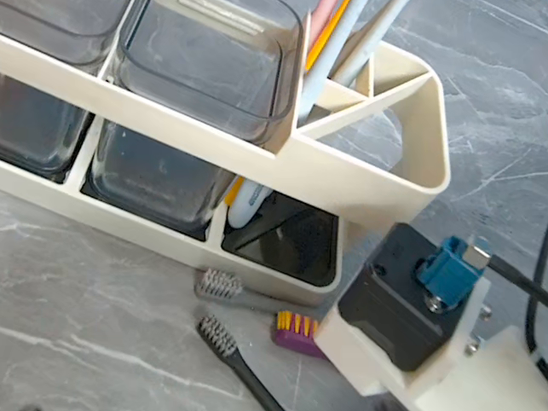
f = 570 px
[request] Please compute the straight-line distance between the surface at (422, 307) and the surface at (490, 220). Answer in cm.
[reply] 24.9 centimeters
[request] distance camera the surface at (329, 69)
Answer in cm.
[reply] 25.0 centimeters
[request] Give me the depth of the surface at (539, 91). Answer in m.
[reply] 0.547 meters
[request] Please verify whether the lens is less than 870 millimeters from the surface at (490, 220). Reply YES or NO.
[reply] YES
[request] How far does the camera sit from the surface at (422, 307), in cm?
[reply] 20.3 centimeters
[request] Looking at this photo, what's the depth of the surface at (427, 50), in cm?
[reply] 50.7 centimeters
